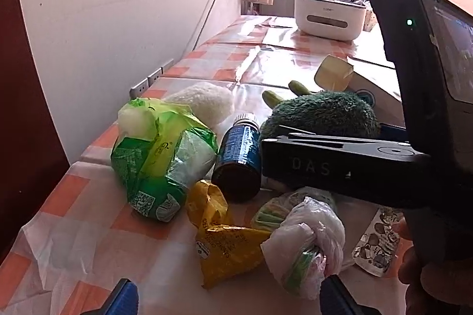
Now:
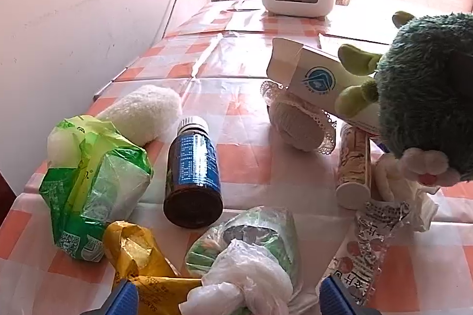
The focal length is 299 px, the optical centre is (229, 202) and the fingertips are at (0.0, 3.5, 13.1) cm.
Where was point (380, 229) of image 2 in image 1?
[398, 217]
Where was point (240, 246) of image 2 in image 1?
[311, 201]
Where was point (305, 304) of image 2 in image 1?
[345, 264]
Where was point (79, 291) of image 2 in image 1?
[145, 246]
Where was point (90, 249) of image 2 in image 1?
[166, 208]
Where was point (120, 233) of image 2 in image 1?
[206, 189]
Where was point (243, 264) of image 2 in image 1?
[316, 212]
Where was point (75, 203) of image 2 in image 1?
[150, 170]
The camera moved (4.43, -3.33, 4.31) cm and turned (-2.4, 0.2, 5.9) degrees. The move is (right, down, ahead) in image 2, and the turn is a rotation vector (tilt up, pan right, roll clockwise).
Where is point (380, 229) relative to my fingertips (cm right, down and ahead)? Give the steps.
In image 1: (398, 217)
Lens distortion: too large to triangulate
Estimated depth ≈ 20.0 cm
Right of the camera ≈ 11.2 cm
Down from the camera ≈ 2.0 cm
From the fingertips = (right, down, depth) - fingertips = (11.2, 2.0, 20.0) - (0.0, 3.5, 13.1) = (11.2, -1.5, 6.9) cm
Is that point where the fingertips would close? no
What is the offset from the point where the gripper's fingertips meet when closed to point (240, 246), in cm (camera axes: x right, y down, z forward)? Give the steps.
In image 1: (311, 201)
Lens distortion: small
With the camera's turn undone = (311, 201) rotated by (2.4, -0.2, -5.9) degrees = (309, 180)
Parallax in x = 309 - 240 = 69 px
Pixels from centre = 309 - 229 = 80 px
Depth = (focal length * move right - pixels from centre * move ahead) / parallax = (299 * 4.43 - 80 * 4.31) / 69 = (1324.57 - 344.8) / 69 = 979.77 / 69 = 14.2 cm
Right of the camera = (x - centre x) * depth / focal length = (240 - 229) * 14.2 / 299 = 0.5 cm
Down from the camera = (y - centre y) * depth / focal length = (246 - 202) * 14.2 / 299 = 2.1 cm
From the fingertips = (right, down, depth) - fingertips = (0.5, 2.1, 14.2) - (0.0, 3.5, 13.1) = (0.5, -1.4, 1.1) cm
Is that point where the fingertips would close? maybe
